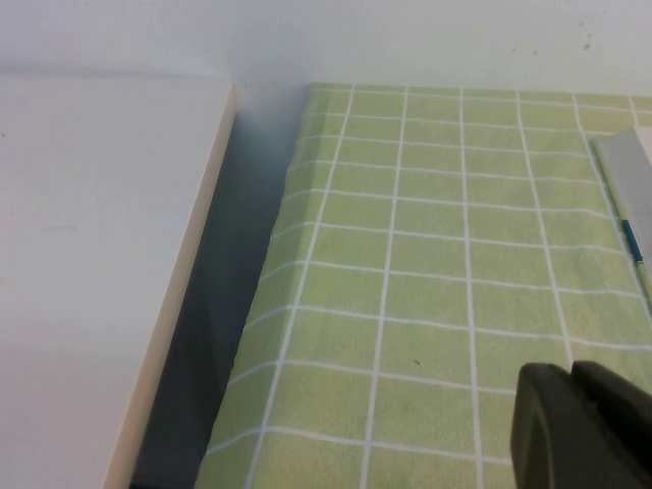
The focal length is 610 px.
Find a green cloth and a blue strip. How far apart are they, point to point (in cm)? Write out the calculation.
Green cloth: at (415, 282), depth ≈ 34.3 cm
Blue strip: at (633, 243), depth ≈ 36.4 cm
Gap across the image ≈ 13.2 cm
Depth gap = 36.4 - 34.3 = 2.1 cm
Straight-line distance = √(gap across the image² + depth gap²) = √(13.2² + 2.1²) = 13.4 cm
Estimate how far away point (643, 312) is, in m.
0.328
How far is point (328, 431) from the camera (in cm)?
26.8
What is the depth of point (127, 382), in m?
0.296
